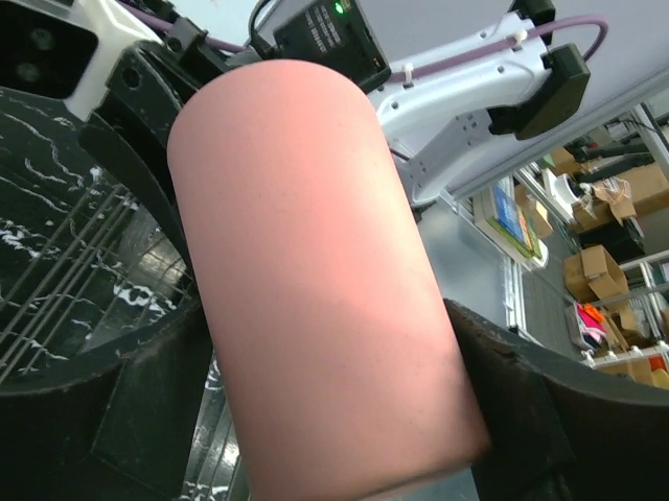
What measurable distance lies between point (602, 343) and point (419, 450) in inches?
139.85

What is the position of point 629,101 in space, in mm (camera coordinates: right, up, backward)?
(544, 283, -746)

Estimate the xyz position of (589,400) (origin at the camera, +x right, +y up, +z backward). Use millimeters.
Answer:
(41, -24, -66)

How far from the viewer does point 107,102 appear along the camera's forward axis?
0.178m

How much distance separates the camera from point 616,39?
699 millimetres

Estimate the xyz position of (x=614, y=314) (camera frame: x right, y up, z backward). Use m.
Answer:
(2.323, -0.505, -3.369)

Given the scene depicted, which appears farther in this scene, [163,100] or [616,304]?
[616,304]

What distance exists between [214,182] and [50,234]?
0.391 metres

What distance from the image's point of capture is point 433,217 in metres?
0.919

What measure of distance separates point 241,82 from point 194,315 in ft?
0.239

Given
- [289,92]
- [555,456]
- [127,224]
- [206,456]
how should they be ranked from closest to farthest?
[555,456], [289,92], [206,456], [127,224]

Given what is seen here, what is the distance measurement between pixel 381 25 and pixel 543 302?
103.25 inches

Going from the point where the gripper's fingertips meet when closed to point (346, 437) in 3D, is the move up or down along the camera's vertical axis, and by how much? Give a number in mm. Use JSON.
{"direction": "down", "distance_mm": 19}

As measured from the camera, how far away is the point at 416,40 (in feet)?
2.515

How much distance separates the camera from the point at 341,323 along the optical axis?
94mm

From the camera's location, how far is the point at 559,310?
2.999 meters

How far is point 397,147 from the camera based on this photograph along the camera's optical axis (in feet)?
3.064

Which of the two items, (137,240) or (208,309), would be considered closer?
(208,309)

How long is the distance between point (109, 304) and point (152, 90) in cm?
32.8

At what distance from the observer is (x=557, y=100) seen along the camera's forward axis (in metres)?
0.365

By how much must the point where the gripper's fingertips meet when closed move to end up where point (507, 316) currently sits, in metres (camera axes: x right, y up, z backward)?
(0.407, -0.129, -0.811)

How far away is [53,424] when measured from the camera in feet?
0.199

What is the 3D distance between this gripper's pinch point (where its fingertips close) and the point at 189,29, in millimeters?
132

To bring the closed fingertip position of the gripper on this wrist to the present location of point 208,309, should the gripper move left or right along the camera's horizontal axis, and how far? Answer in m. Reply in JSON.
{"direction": "left", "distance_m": 0.034}

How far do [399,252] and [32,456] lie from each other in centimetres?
8.4

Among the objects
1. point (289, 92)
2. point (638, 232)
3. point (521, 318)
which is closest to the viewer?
point (289, 92)
